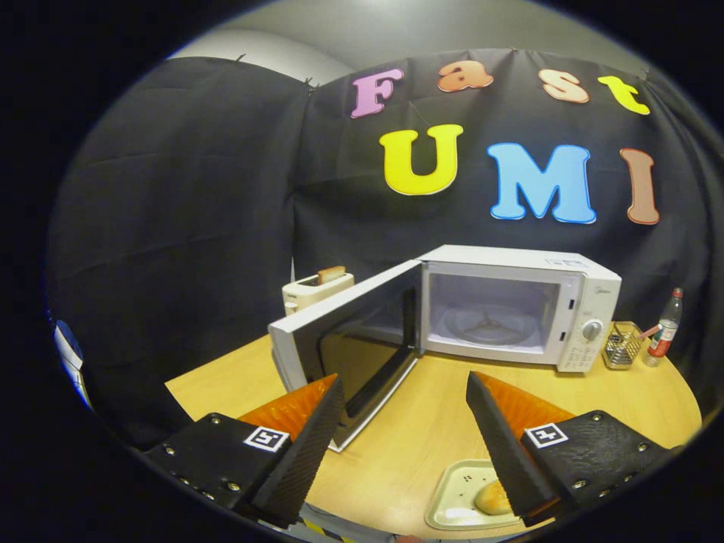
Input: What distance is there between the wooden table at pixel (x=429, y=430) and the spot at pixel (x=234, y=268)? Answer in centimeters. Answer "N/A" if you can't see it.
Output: It's about 87.9 cm.
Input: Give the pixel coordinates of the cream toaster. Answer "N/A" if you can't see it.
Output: (x=315, y=289)
